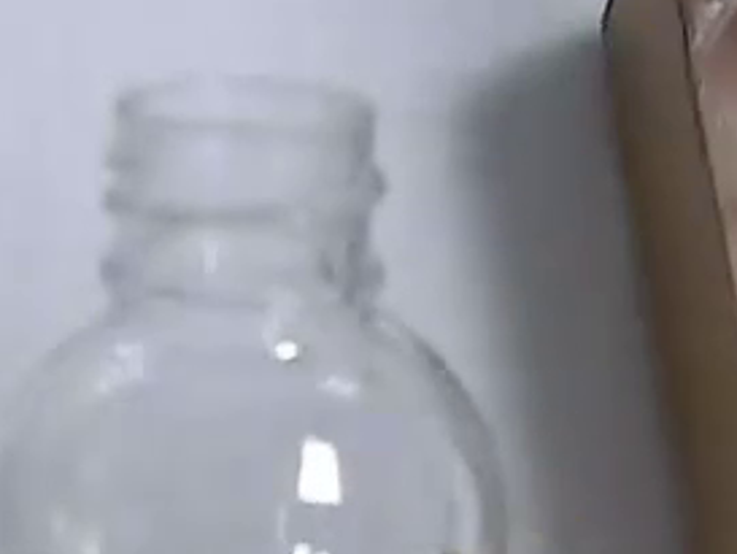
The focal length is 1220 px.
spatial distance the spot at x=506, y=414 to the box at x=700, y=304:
2 inches
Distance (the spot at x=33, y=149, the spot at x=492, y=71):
4 inches
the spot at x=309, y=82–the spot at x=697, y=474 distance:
5 inches
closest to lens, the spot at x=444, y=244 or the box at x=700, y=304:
the box at x=700, y=304
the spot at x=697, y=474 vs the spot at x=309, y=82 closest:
the spot at x=697, y=474
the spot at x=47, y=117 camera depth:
11 inches
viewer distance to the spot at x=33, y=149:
11 inches
